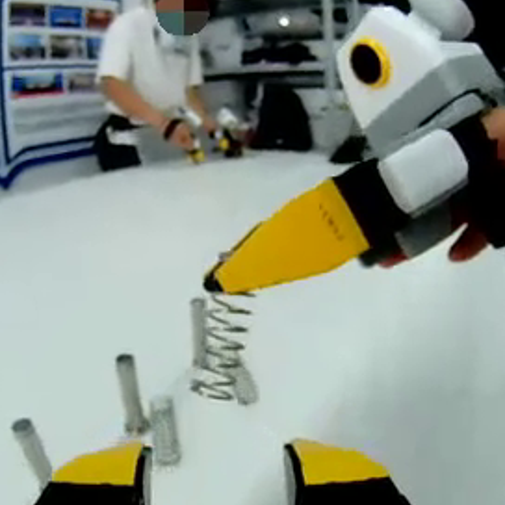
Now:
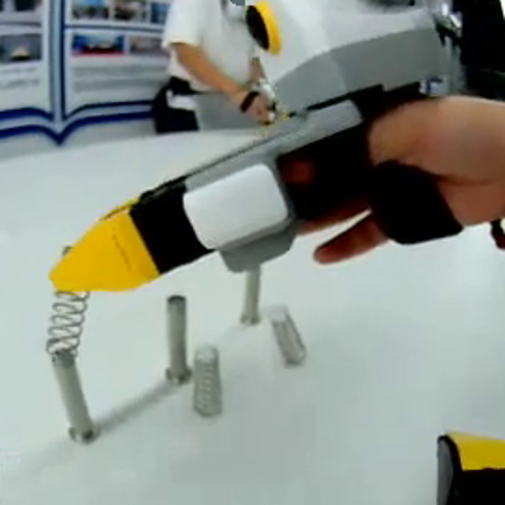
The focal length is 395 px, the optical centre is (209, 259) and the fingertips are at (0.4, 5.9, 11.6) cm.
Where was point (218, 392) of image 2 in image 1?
[176, 440]
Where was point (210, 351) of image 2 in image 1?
[165, 402]
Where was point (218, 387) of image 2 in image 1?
[175, 434]
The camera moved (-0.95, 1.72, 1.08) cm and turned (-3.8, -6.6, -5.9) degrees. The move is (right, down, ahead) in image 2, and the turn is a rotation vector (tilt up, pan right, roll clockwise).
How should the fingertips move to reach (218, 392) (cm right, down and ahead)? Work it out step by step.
Match in image 1: (176, 440)
Lens distortion: too large to triangulate
Depth ~ 22.9 cm
Right of the camera ~ 0.5 cm
Down from the camera ~ 8.0 cm
From the fingertips = (right, down, depth) - fingertips = (0.5, 8.0, 22.9) - (0.4, 5.9, 11.6) = (0.1, 2.1, 11.3) cm
If I closed now, would that point be between the fingertips? no
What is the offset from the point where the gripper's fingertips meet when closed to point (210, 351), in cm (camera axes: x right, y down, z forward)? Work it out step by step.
Match in image 1: (165, 402)
Lens distortion: too large to triangulate
Depth ~ 25.7 cm
Right of the camera = (x - centre x) * depth / focal length = (210 - 209) * 25.7 / 395 = 0.1 cm
Down from the camera = (y - centre y) * depth / focal length = (351 - 259) * 25.7 / 395 = 6.0 cm
From the fingertips = (right, down, depth) - fingertips = (0.1, 6.0, 25.7) - (0.4, 5.9, 11.6) = (-0.3, 0.1, 14.1) cm
If I closed now, would that point be between the fingertips? no
